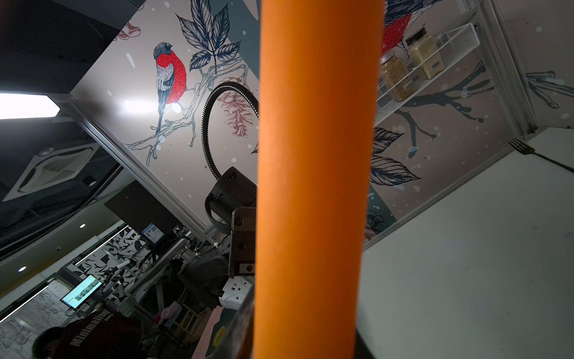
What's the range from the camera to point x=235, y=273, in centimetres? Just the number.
19.1
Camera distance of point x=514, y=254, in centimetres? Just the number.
40.5
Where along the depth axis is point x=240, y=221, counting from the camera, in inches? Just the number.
7.6
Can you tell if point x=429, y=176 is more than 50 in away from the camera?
Nope
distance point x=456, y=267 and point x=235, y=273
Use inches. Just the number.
20.5
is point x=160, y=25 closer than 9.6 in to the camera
Nope
